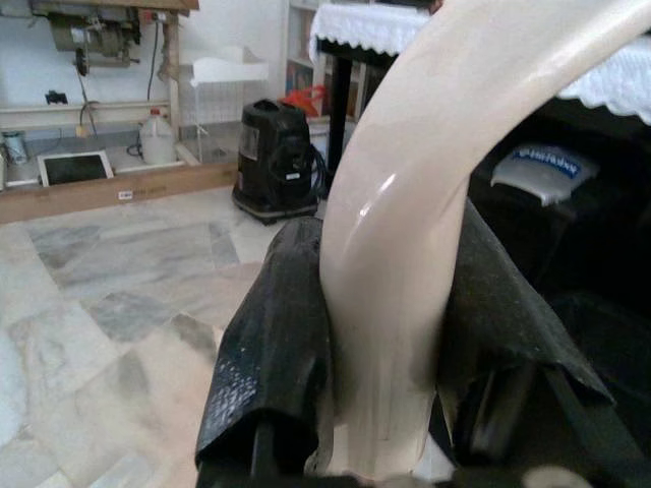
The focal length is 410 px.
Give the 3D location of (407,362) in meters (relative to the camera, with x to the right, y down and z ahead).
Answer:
(0.013, 0.021, 0.068)

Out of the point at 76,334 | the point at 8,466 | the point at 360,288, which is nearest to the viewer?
the point at 360,288

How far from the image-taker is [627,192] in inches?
35.07

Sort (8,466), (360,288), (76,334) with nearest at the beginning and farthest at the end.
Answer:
(360,288), (8,466), (76,334)

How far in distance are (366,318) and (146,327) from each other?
1.099m

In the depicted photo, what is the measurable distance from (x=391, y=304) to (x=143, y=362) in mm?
1024

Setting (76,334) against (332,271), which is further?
(76,334)

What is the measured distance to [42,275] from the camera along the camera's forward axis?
1162 mm

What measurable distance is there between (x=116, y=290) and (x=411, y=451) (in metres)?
1.219

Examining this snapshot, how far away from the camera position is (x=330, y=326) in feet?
0.217

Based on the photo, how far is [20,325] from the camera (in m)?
1.000

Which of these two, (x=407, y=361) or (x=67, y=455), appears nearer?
(x=407, y=361)

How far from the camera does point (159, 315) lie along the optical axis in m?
1.073

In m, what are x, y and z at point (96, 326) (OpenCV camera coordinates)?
(-0.577, 0.229, 1.019)

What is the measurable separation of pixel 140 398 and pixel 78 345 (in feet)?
0.760

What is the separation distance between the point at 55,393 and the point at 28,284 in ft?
1.353

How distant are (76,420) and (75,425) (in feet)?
0.039

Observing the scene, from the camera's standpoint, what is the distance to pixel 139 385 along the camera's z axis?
895 mm

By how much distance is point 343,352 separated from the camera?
0.067 metres

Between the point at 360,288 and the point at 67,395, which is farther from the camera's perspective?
the point at 67,395

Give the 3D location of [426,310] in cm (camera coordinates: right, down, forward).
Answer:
(1.5, 1.1, 6.2)

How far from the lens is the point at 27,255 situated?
1.230 m

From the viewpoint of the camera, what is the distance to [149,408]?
856mm
